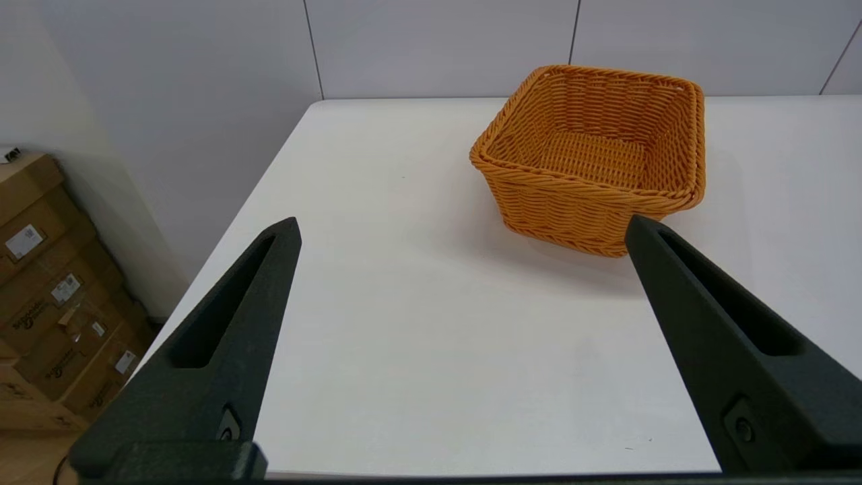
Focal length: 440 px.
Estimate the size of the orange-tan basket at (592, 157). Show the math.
True size ~ 19.8 cm
Opposite edges: (473, 146), (705, 174)
Size in pixels = sqrt((705 - 473)**2 + (174 - 146)**2) = 234 px
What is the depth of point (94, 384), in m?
0.974
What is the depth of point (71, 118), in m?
0.778
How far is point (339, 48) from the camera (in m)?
0.659
